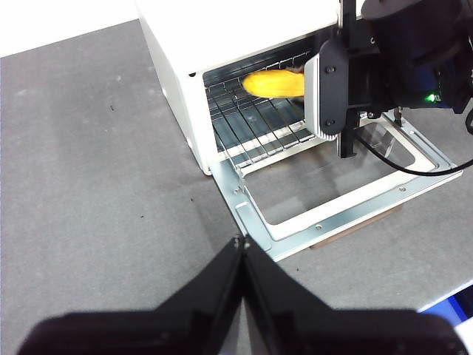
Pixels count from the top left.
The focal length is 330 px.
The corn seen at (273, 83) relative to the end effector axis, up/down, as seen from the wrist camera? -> Should be 3.5 centimeters up.
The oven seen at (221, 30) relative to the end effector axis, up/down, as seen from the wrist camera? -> Should be 9.2 centimeters up.
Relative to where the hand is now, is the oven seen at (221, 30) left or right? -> Going by the photo, left.
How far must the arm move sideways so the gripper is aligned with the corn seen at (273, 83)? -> Roughly 3.7 centimeters to the right.
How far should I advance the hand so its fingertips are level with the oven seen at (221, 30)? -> Looks like 28.8 centimeters.
